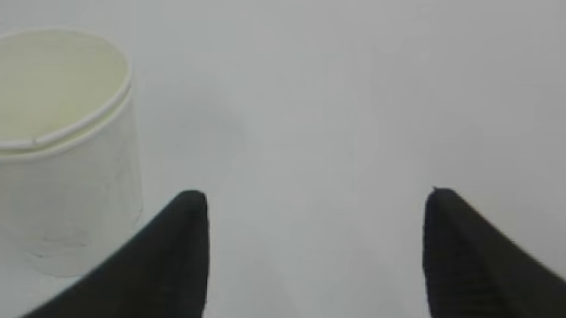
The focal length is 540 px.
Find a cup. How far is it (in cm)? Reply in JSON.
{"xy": [46, 154], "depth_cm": 17.5}
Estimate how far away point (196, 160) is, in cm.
28.0
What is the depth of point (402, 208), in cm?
25.5
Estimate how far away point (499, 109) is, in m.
0.312
